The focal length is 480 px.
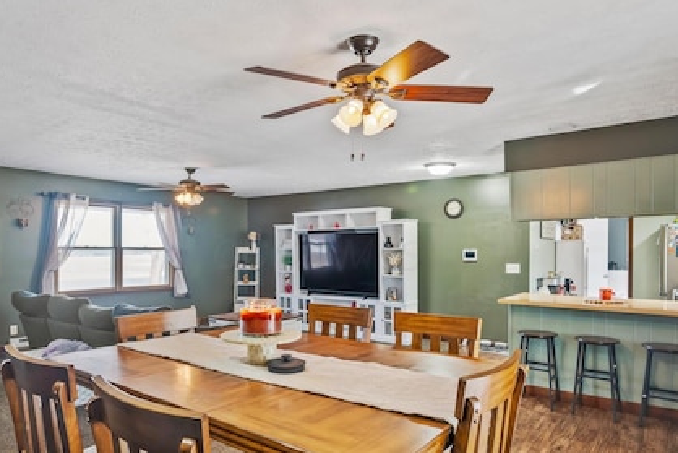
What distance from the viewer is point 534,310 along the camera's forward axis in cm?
441

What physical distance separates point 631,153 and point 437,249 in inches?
125

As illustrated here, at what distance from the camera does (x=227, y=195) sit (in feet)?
28.1

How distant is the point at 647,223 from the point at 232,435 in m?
4.60

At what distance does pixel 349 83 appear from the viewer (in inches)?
91.3

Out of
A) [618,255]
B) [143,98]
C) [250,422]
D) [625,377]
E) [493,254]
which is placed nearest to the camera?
[250,422]

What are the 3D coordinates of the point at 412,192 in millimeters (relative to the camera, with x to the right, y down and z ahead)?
(1085, -488, 7227)

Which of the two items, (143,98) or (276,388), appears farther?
(143,98)

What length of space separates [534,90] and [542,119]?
76cm

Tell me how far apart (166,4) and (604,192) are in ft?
12.0

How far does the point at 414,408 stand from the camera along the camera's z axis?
1.44 metres

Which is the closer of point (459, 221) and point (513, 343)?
point (513, 343)

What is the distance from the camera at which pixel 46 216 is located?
6131mm

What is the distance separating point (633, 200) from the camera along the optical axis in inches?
158

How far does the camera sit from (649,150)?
13.3ft

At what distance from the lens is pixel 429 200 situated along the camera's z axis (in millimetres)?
7073

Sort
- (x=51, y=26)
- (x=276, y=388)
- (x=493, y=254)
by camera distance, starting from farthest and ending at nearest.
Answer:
(x=493, y=254)
(x=51, y=26)
(x=276, y=388)

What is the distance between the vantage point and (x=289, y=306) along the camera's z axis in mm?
7958

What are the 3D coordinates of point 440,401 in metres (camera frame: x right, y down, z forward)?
(0.32, 0.56, 1.51)

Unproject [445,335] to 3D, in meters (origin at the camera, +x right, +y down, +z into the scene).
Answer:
(0.53, 0.55, 2.39)

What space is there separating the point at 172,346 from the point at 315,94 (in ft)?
6.30

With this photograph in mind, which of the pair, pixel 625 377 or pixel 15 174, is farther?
pixel 15 174

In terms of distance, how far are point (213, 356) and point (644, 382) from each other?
3365mm
